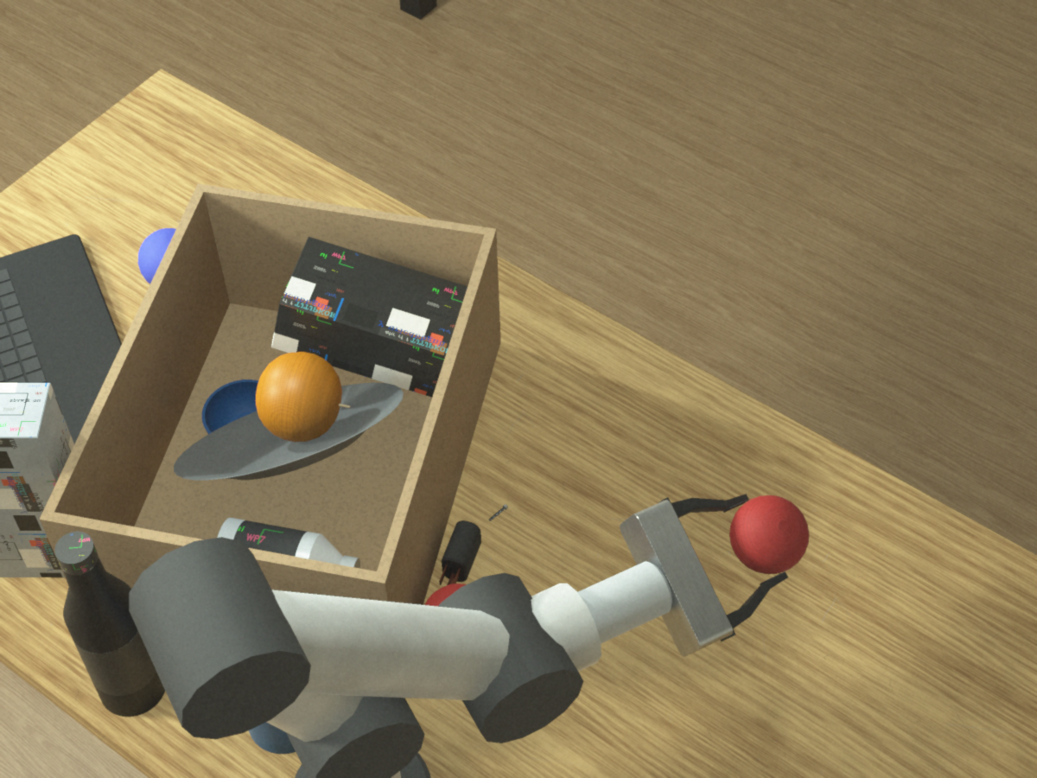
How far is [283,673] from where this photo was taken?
1.095 metres

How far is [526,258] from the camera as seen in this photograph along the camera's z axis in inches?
119.26

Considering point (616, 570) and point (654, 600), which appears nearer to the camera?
point (654, 600)

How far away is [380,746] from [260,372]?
0.572m

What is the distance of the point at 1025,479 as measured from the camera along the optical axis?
8.912 feet

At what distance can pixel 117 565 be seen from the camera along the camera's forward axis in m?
1.439

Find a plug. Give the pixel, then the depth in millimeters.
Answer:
(461,552), 1532 millimeters

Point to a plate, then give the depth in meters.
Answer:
(276,455), 1.533 meters

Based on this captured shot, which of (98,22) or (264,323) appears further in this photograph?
(98,22)

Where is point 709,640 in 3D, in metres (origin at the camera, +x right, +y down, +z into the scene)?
(0.155, 0.203, 1.355)

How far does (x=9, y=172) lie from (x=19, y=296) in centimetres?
152.1

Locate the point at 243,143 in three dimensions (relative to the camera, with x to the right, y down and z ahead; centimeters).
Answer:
(-31.5, -28.1, 191.9)

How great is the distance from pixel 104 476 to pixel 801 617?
2.109ft

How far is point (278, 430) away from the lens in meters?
1.517

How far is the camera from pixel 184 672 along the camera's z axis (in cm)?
106.7

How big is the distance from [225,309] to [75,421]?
0.199 meters

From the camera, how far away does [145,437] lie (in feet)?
5.215

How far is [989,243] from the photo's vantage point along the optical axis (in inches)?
119.36

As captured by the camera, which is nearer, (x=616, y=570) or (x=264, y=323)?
(x=616, y=570)
